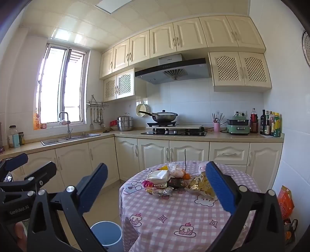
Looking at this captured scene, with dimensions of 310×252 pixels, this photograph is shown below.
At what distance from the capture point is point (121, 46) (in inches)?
61.54

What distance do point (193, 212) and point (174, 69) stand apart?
129.4cm

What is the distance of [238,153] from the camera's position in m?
0.88

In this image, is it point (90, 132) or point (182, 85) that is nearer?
point (182, 85)

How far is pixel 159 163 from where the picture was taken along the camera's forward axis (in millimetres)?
1277

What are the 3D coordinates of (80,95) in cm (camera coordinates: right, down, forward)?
(-130.6, -58.5, 171.0)

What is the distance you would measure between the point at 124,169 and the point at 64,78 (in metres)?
1.71

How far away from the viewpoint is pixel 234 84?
102.5cm

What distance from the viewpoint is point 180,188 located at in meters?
0.42

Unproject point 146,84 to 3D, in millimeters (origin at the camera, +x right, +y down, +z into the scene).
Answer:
(-167, -753, 1895)

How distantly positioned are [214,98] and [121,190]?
1.51 meters

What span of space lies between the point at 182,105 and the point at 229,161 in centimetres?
101.3

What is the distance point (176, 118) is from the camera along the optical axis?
67.18 inches

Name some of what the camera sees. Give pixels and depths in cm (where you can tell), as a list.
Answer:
- clear crinkled wrapper [160, 192]
- dark packet [174, 182]: 43.0 cm
- pink candy wrapper [146, 183]: 41.6 cm
- crumpled gold foil wrapper [201, 184]: 36.3 cm

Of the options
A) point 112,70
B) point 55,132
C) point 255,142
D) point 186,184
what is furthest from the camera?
point 112,70

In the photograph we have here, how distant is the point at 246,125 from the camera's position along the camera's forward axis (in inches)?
36.11

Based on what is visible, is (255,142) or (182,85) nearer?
(255,142)

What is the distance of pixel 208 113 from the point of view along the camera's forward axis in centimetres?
148.1
